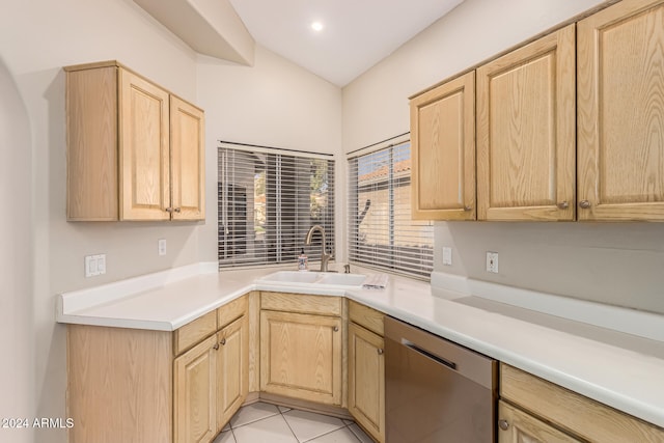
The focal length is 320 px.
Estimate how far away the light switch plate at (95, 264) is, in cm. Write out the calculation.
Edges: (95, 254), (95, 276)
Physical span ≈ 12.0 cm
Span in pixels = 276 − 254 = 22 px
Distance from the camera = focal length × physical span ÷ span in pixels = 320 × 12.0 ÷ 22 = 174.5 cm
